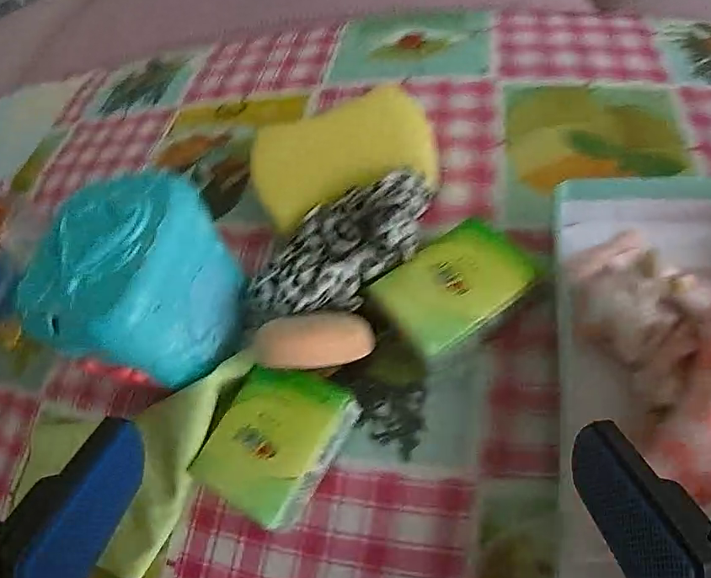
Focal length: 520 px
- Tell me the distance from the viewpoint to the point at (134, 470). In inches, please.
- 4.0 inches
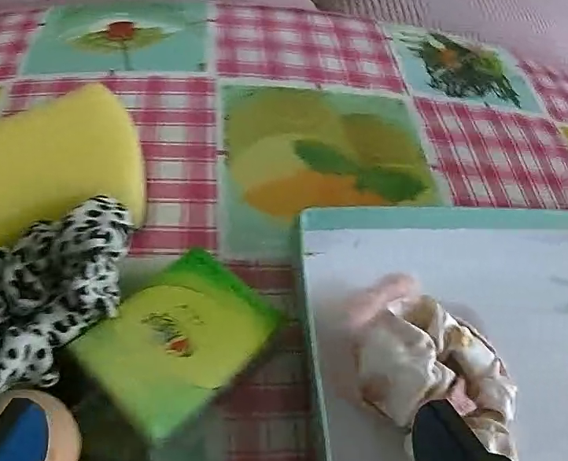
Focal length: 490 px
- Tell me the distance from the viewpoint to the point at (535, 160). In inches, please.
- 11.1 inches
